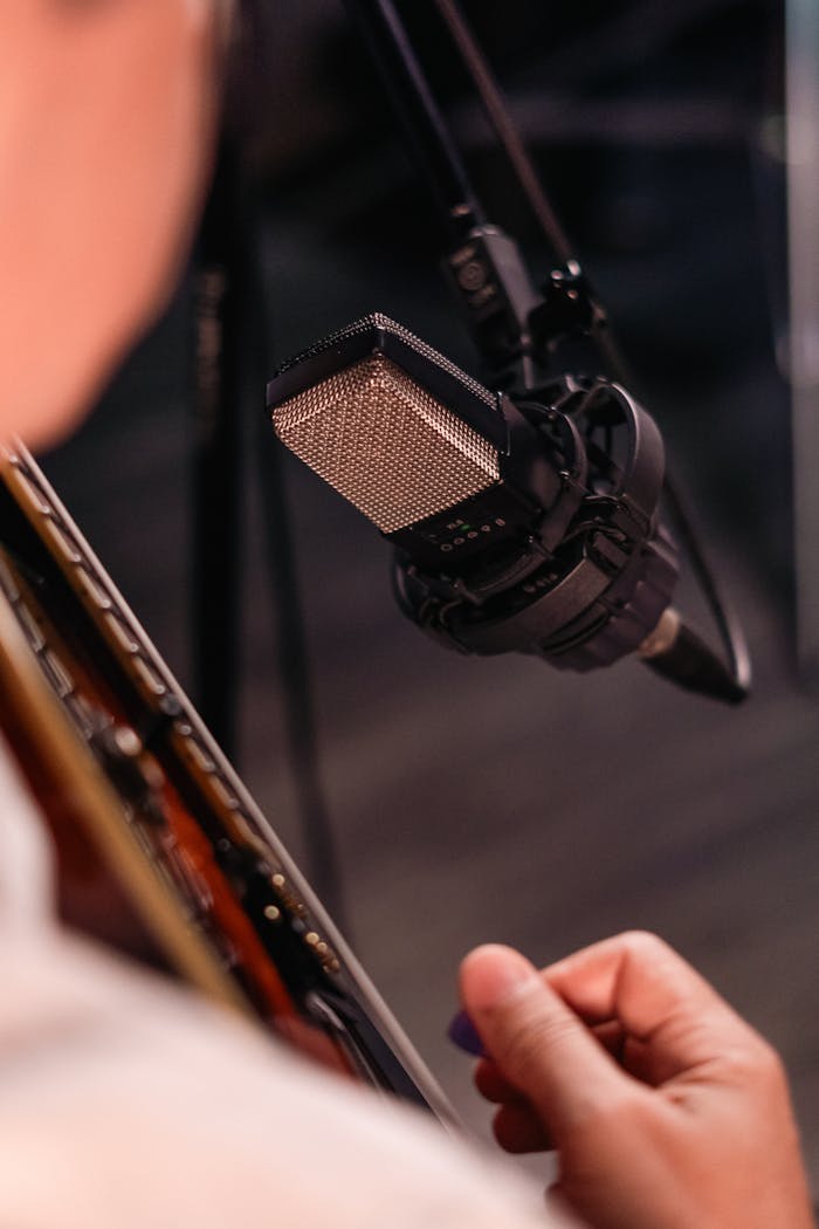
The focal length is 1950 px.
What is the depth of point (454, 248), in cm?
73.9
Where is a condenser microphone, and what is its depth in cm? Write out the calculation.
Position in the image: (500, 502)
Edge pixels: (294, 359), (743, 691)
Apparent size = √((743 − 294)² + (691 − 359)²) = 558 px
Physical size ≈ 19.3 cm
Distance = focal length × physical size ÷ apparent size = 1950 × 19.3 ÷ 558 = 67.4 cm
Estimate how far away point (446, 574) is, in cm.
68.4
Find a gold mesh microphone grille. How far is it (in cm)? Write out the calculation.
Position in the image: (386, 443)
Edge pixels: (286, 400), (487, 487)
Apparent size = √((487 − 286)² + (487 − 400)²) = 219 px
Physical size ≈ 7.1 cm
Distance = focal length × physical size ÷ apparent size = 1950 × 7.1 ÷ 219 = 63.2 cm
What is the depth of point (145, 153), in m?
0.554
